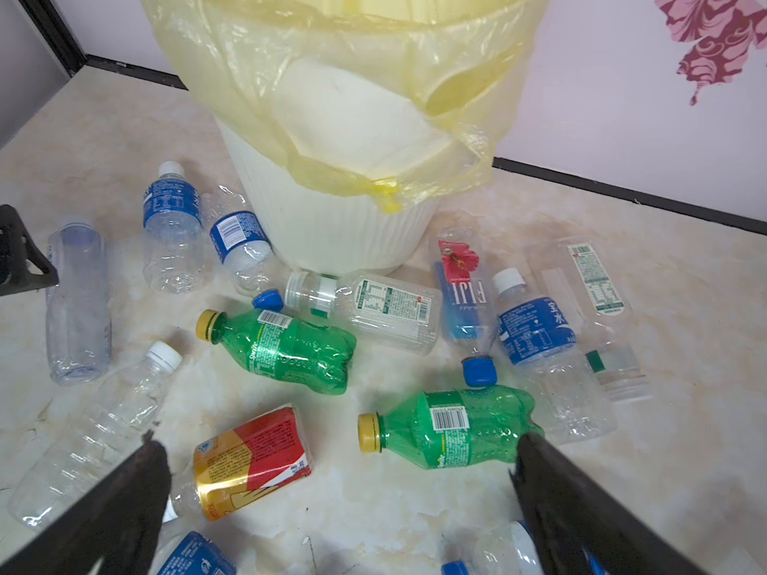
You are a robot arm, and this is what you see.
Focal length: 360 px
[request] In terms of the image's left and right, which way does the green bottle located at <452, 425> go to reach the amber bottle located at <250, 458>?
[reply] left
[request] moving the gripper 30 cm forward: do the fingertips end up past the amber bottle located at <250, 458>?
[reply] yes
